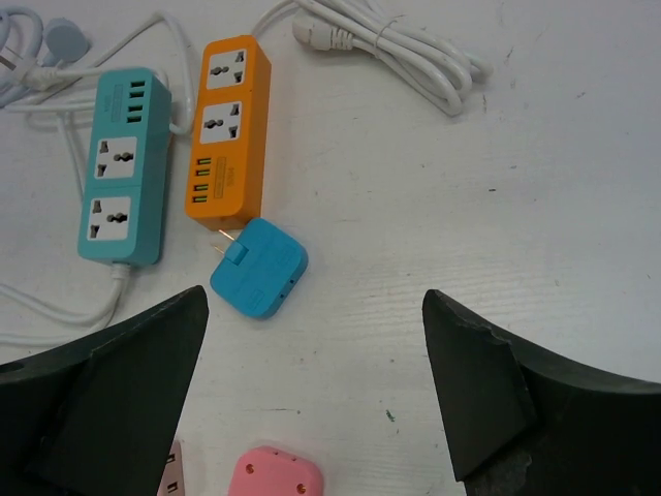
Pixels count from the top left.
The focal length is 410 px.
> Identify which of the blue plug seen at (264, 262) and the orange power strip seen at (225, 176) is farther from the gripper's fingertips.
the orange power strip
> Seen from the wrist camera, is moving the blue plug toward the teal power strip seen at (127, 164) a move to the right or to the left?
left
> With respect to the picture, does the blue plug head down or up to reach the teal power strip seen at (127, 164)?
up
